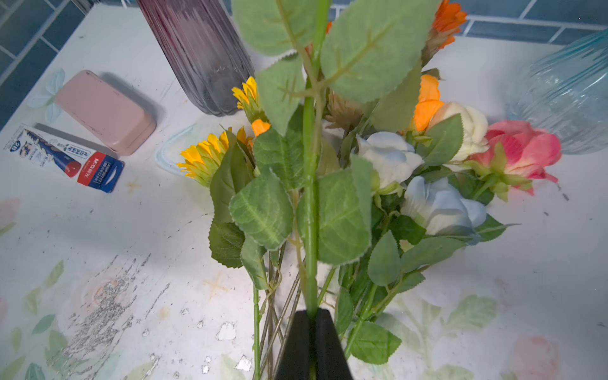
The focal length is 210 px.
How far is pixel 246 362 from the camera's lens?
0.224 meters

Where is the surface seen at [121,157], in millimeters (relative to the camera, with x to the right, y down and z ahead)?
(-275, -55, 316)

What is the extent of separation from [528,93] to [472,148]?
0.096m

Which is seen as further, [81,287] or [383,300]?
[81,287]

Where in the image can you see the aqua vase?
[566, 92]

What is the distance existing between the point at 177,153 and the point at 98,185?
110mm

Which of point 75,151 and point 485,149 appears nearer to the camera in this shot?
point 485,149

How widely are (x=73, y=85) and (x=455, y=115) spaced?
1.737 ft

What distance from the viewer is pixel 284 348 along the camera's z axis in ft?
0.237

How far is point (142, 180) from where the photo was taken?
30.2cm

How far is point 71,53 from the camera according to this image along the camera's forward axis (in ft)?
1.321

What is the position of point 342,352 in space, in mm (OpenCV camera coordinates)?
(11, 47, 69)

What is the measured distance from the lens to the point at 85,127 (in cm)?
30.4

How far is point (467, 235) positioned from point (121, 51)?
1.936 ft

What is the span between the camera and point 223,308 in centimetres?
24.2

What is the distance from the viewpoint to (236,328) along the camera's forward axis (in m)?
0.234

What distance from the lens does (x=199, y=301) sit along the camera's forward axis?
246mm

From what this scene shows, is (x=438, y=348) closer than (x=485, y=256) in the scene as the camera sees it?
Yes
